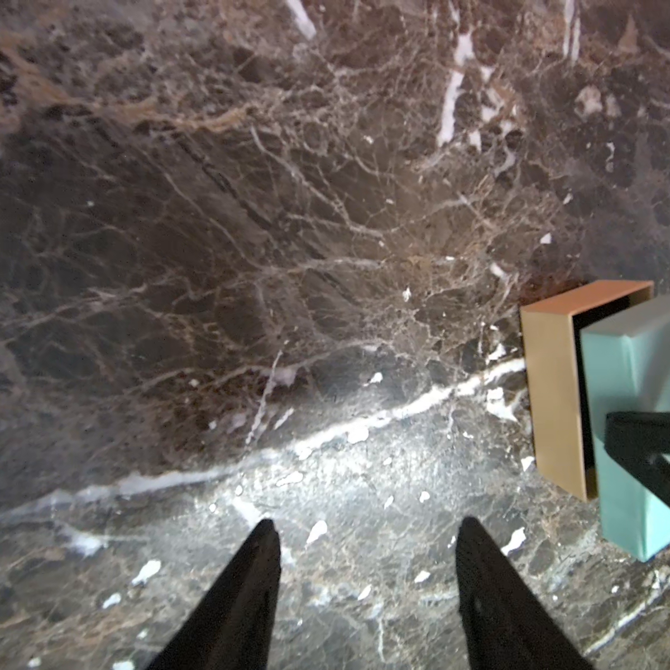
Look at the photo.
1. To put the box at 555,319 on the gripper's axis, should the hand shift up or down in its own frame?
up
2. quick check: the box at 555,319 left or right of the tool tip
right
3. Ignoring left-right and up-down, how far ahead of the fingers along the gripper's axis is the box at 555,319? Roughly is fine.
approx. 3 in
